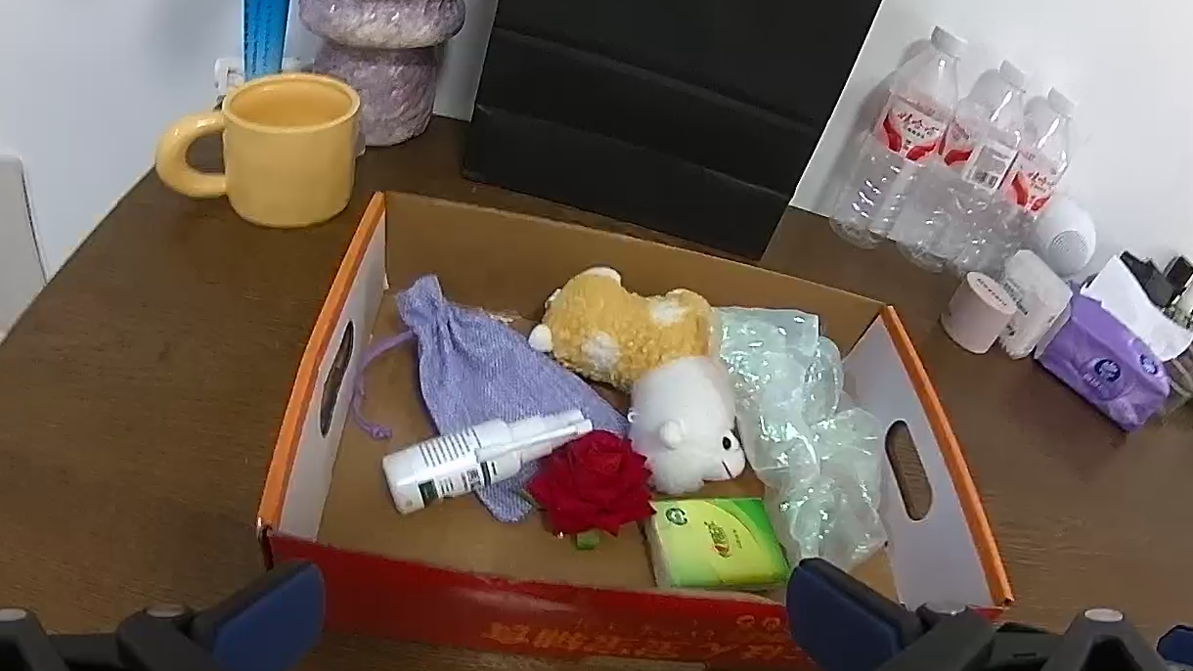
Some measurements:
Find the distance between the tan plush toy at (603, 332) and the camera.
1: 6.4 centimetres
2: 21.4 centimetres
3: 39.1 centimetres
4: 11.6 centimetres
3: 39.1 centimetres
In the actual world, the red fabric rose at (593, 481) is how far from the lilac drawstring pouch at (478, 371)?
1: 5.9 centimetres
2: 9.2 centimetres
2: 9.2 centimetres
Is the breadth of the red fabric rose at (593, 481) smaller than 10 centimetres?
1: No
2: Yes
2: Yes
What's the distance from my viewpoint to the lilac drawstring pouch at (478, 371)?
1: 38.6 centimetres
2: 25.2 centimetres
1: 38.6 centimetres
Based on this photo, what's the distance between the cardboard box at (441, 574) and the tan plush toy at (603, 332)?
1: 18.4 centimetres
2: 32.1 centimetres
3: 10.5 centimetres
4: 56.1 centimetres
1: 18.4 centimetres
